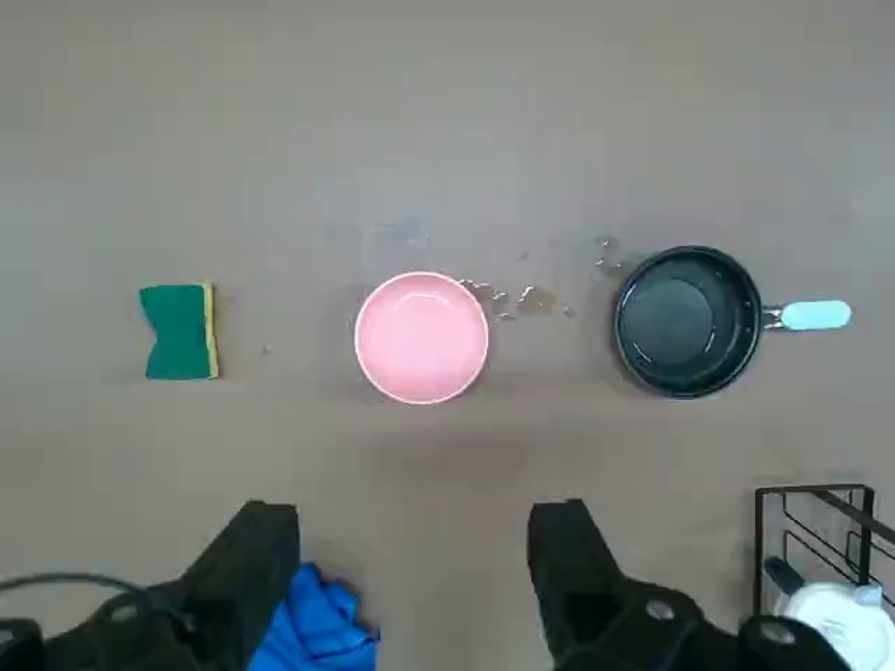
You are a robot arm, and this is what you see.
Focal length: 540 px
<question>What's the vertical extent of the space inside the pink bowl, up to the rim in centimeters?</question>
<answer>3.0</answer>
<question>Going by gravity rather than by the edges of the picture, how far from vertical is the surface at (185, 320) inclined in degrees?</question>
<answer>88</answer>
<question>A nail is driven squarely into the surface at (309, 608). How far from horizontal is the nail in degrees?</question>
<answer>78</answer>
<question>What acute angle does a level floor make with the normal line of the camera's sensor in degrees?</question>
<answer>84</answer>
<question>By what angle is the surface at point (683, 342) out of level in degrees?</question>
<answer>1</answer>
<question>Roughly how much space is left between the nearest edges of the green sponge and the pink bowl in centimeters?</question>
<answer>16.0</answer>
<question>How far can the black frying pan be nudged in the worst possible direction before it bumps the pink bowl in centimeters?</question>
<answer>13.8</answer>
